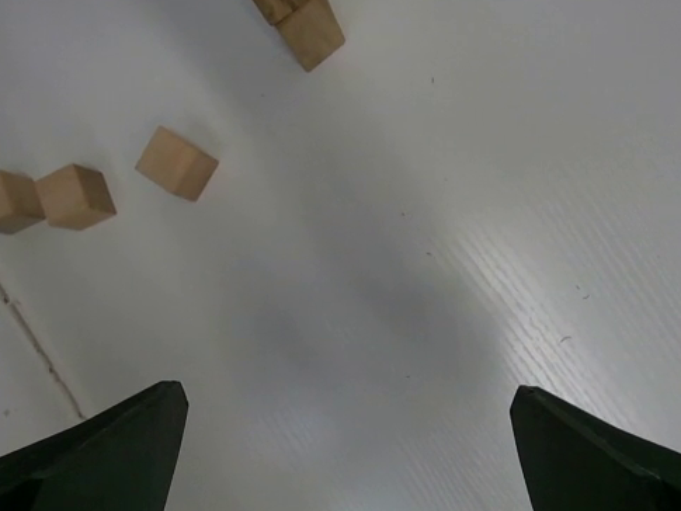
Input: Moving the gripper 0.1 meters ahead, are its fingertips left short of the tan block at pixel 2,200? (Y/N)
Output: Y
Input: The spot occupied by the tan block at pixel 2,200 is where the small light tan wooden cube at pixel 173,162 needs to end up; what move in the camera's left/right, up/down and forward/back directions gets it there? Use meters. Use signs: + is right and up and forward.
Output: (-0.114, -0.017, +0.021)
